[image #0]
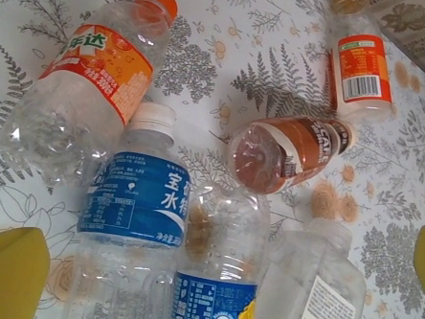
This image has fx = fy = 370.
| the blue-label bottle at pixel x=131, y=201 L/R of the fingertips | left |
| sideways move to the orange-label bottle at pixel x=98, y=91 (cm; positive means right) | -7 |
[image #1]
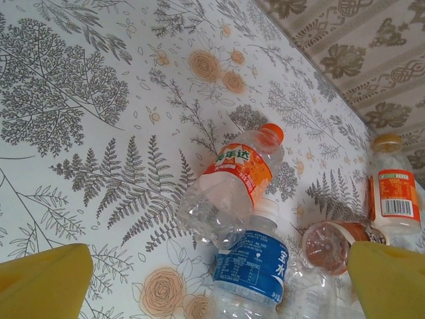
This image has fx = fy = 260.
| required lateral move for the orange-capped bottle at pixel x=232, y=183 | right |
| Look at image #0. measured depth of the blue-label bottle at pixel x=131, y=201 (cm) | 20 |
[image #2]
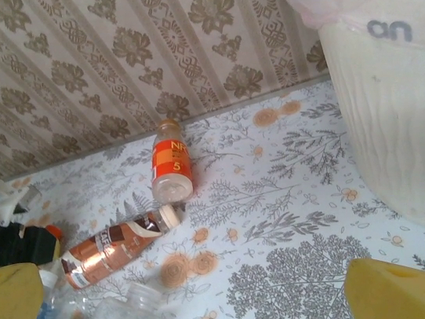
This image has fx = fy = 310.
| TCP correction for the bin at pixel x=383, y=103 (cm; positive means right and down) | [13, -2] |
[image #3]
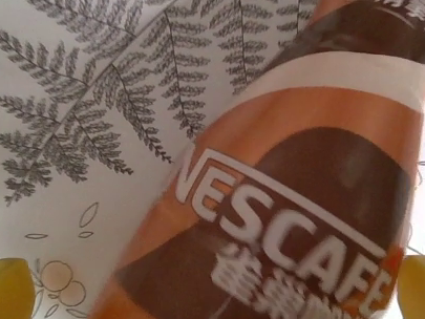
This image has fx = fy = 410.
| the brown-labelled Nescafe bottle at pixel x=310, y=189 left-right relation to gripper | right |
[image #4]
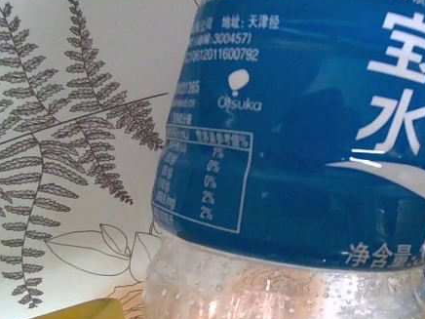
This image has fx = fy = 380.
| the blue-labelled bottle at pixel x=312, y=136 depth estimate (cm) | 6 |
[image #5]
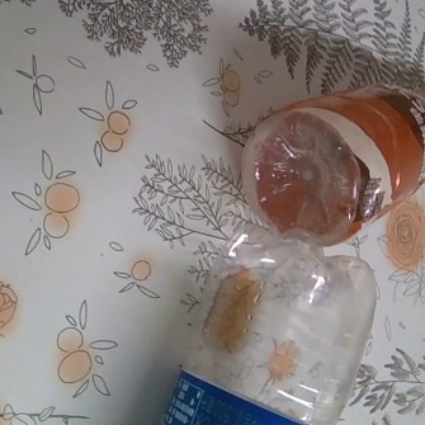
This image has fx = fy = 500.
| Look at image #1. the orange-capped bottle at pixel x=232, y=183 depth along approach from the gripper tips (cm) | 11 |
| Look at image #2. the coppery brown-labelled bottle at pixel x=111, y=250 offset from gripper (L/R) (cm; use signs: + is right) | -10 |
